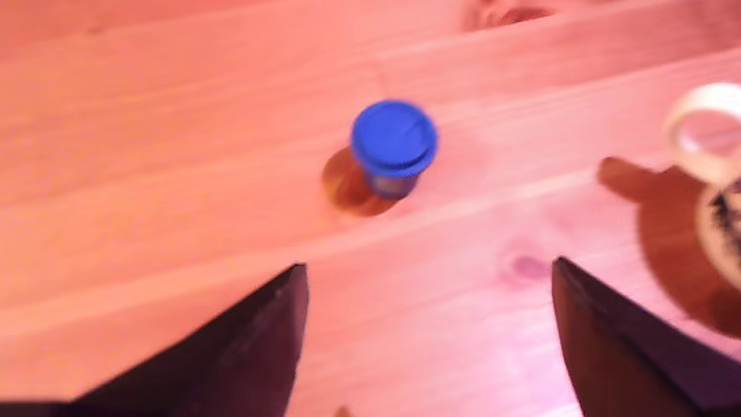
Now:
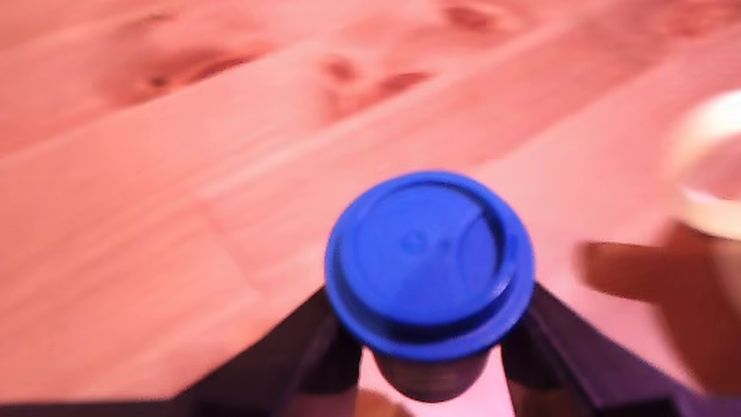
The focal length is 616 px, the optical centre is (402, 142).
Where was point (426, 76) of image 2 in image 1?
[546, 13]
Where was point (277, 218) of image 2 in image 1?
[416, 84]
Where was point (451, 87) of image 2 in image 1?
[562, 26]
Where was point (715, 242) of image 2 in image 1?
[705, 183]
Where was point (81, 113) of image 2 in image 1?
out of view
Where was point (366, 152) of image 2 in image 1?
[485, 57]
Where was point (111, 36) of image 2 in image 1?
out of view
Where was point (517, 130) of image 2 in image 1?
[597, 70]
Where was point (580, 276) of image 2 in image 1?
[597, 175]
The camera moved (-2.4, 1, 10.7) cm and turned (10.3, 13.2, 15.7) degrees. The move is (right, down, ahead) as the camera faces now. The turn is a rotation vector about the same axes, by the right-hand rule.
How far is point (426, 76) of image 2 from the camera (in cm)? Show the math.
In image 1: (546, 13)
Lens distortion: small
Corrected for the turn = (546, 13) rotated by (-10.3, -13.2, -15.7) degrees = (378, 113)
Disparity in x = 378 - 426 = -48 px
Pixels from centre = 378 - 402 = -24 px
Depth = (focal length * move right - pixels from centre * move ahead) / disparity = (616 * (-2.4) - (-24) * 10.7) / (-48) = (-1478.4 - (-256.8)) / (-48) = -1221.6 / (-48) = 25.4 cm
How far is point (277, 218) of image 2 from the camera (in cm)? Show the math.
In image 1: (416, 84)
Lens distortion: small
Corrected for the turn = (416, 84) rotated by (-10.3, -13.2, -15.7) degrees = (272, 212)
Disparity in y = 212 - 218 = -6 px, too small to triangulate
Estimated depth: about 20.1 cm
